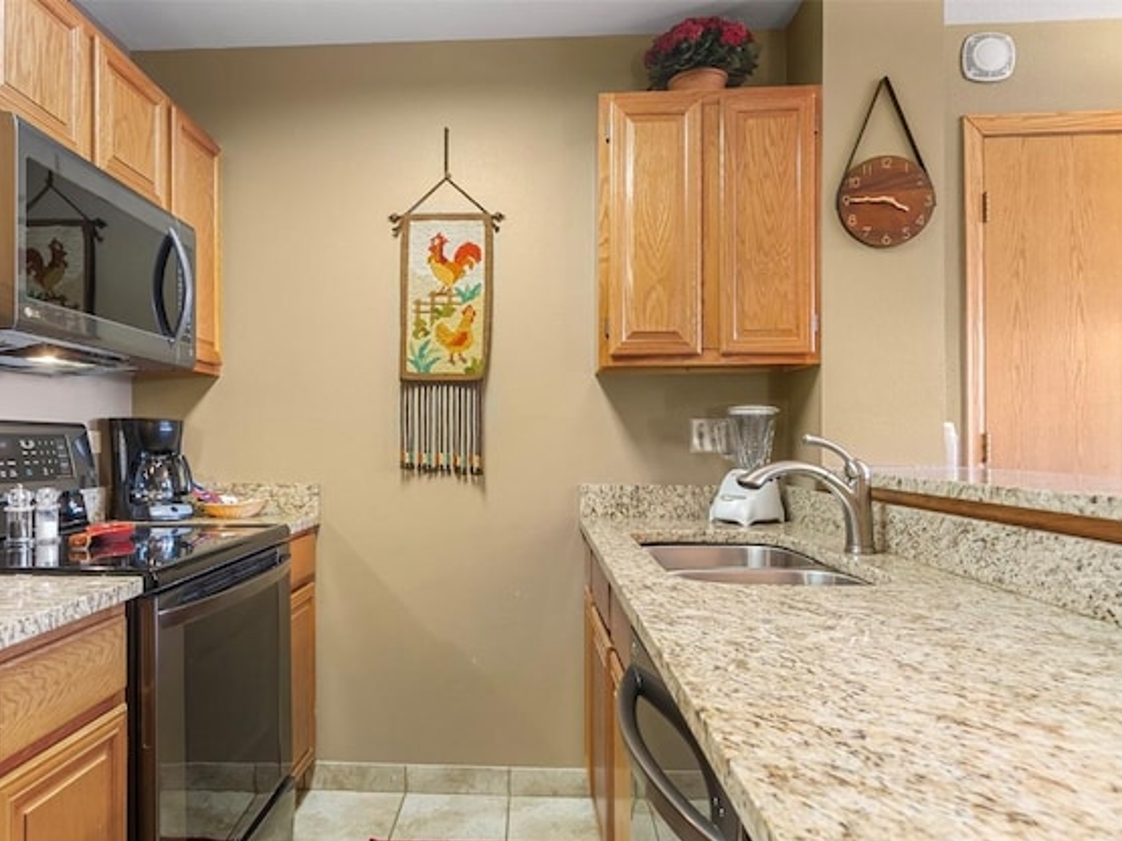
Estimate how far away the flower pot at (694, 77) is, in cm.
211.3
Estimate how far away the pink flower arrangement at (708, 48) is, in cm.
210.9
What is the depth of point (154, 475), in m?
2.207
